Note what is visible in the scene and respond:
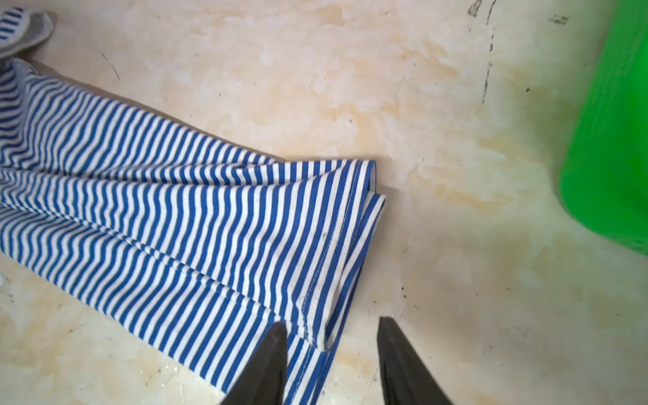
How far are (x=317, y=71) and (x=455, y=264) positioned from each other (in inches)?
8.05

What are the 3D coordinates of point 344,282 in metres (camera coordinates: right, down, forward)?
(0.015, 0.055, 0.180)

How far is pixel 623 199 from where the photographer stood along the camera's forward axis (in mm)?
126

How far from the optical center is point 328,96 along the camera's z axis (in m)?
0.235

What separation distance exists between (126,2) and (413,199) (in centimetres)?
39.6

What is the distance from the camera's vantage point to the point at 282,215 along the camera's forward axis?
20.1 cm

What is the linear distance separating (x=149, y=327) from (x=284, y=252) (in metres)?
0.121

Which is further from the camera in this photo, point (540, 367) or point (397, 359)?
point (540, 367)

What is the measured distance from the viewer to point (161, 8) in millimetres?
292

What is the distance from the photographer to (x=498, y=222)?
7.38 inches

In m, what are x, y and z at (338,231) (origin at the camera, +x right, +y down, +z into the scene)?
(0.011, 0.021, 0.190)

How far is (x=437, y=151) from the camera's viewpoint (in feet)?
0.681

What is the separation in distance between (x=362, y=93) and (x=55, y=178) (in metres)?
0.292

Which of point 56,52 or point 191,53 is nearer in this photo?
point 191,53

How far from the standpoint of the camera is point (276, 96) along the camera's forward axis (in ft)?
0.795

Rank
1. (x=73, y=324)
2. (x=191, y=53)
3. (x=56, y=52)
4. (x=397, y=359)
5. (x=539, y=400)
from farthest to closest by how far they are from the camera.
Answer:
1. (x=56, y=52)
2. (x=191, y=53)
3. (x=73, y=324)
4. (x=539, y=400)
5. (x=397, y=359)

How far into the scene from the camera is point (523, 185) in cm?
19.1

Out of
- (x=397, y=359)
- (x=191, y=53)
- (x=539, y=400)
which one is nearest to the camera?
(x=397, y=359)

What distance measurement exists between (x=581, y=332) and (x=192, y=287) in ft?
0.942

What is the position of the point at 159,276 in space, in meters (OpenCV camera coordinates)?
(-0.138, 0.058, 0.214)

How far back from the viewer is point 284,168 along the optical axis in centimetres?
21.0

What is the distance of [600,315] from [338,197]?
196 mm

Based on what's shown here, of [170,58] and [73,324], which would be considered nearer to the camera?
[73,324]
